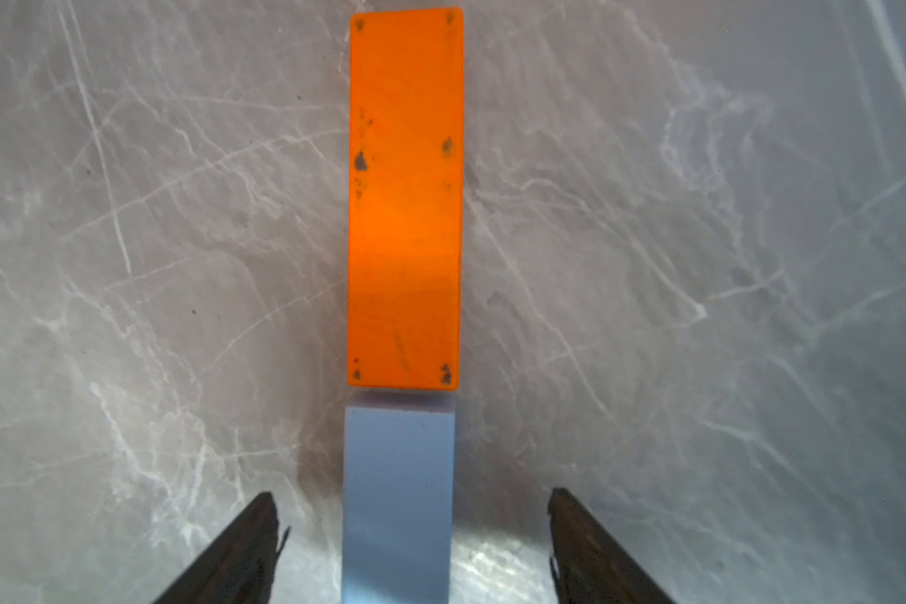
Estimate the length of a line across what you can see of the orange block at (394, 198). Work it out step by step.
Real span ≈ 2.8 cm
Endpoints: (349, 198), (461, 199)
Span in the image = √((461 - 349)² + (199 - 198)²) = 112 px
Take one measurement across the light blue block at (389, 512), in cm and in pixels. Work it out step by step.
Real span ≈ 2.8 cm
Endpoints: (344, 512), (452, 514)
Span in the image = √((452 - 344)² + (514 - 512)²) = 108 px
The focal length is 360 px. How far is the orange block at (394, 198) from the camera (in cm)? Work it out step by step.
Distance from the camera = focal length × real span / span in the image = 360 × 2.8 / 112 = 9.0 cm
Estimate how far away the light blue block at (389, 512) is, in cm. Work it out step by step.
Distance from the camera = focal length × real span / span in the image = 360 × 2.8 / 108 = 9.3 cm
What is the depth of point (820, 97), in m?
0.093
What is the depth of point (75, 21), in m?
0.110
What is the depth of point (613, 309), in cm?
9.9
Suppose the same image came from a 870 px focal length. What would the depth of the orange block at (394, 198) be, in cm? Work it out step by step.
Distance from the camera = focal length × real span / span in the image = 870 × 2.8 / 112 = 21.8 cm
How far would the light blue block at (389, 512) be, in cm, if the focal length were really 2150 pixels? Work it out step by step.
Distance from the camera = focal length × real span / span in the image = 2150 × 2.8 / 108 = 55.7 cm
